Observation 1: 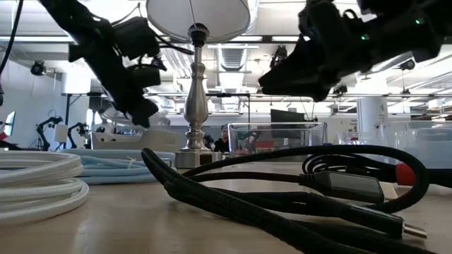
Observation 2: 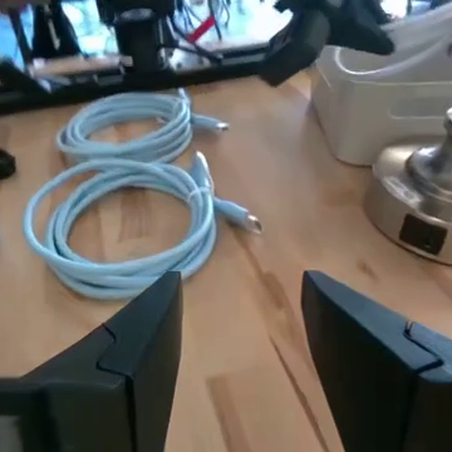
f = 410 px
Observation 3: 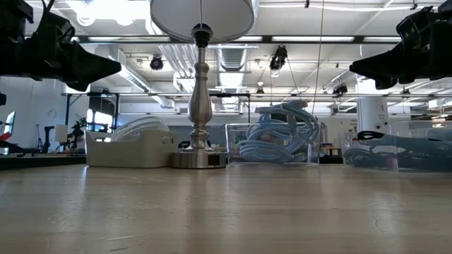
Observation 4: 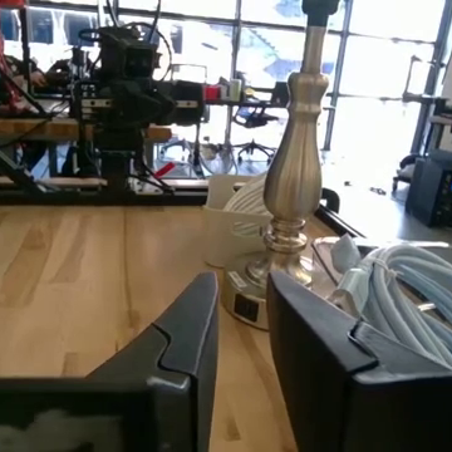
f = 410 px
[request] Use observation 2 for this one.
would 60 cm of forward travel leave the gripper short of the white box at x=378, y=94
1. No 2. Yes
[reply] 1.
